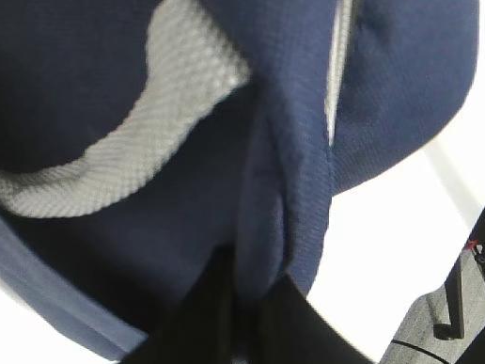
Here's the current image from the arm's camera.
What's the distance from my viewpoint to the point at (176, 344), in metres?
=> 0.073 m
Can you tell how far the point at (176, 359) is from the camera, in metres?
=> 0.068 m
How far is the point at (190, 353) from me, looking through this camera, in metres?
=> 0.071 m
